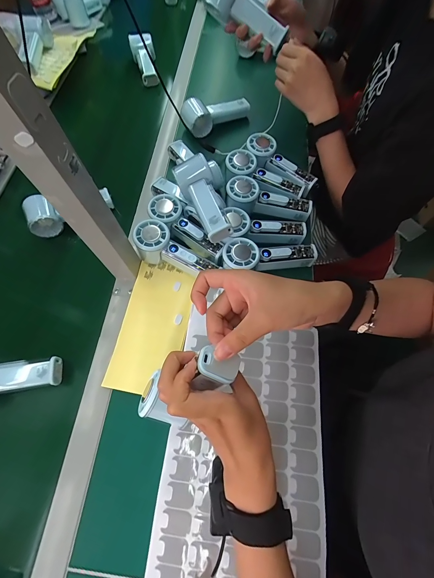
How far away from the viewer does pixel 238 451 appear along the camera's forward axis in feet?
0.785

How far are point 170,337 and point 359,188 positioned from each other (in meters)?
0.474

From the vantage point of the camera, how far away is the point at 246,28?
44.0cm

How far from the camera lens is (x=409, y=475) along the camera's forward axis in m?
0.228

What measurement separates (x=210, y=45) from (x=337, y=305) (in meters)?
0.963

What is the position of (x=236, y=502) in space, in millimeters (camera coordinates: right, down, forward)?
(19, 198, 245)

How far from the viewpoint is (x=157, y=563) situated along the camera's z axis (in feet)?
0.973

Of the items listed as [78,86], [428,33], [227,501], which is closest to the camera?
[227,501]

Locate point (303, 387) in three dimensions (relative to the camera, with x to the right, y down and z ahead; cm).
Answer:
(12.1, 13.9, 37.1)

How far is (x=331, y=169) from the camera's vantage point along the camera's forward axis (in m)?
0.534

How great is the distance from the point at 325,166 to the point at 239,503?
57.2 centimetres

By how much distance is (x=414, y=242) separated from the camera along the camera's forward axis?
4.361ft

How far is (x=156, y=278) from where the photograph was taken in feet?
1.494

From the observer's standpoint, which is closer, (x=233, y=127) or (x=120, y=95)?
(x=233, y=127)

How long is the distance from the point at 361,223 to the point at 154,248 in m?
0.502

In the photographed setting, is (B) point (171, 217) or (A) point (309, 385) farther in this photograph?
(B) point (171, 217)

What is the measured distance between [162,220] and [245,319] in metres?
0.271

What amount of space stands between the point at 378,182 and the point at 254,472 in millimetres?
550

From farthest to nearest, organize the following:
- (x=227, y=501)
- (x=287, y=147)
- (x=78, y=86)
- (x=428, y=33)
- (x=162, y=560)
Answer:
(x=78, y=86)
(x=287, y=147)
(x=428, y=33)
(x=162, y=560)
(x=227, y=501)

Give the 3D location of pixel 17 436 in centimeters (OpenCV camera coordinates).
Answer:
(-69.0, 51.1, 91.6)

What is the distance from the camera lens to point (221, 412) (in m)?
0.229

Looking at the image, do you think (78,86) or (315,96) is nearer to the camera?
(315,96)

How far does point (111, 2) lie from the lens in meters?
0.880
